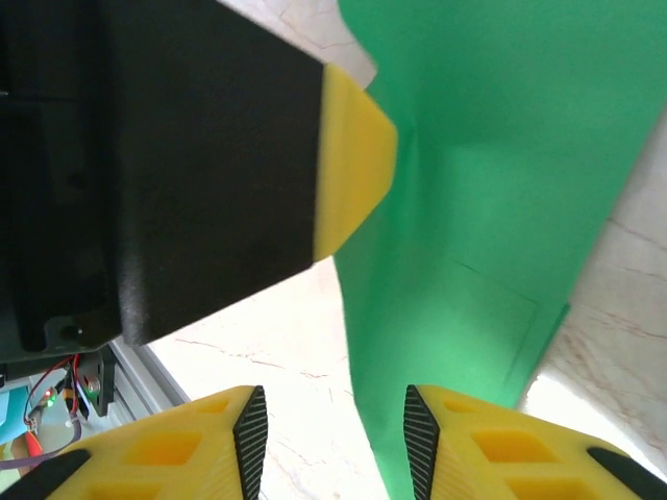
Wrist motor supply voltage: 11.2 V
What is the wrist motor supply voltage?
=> The wrist motor supply voltage is 11.2 V.
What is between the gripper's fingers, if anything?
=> Nothing is being held.
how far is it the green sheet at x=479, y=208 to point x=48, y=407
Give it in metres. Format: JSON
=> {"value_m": 0.484}
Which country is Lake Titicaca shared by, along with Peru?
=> Lake Titicaca is shared by Peru and Bolivia.
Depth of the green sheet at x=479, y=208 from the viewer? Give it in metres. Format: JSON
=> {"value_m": 0.114}
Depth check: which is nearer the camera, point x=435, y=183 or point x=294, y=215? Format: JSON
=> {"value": "point x=294, y=215"}
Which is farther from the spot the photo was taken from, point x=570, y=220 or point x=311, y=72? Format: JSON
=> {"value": "point x=570, y=220"}
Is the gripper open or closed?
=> The gripper is open.
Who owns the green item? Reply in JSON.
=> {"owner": null, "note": "can't tell from the photo"}
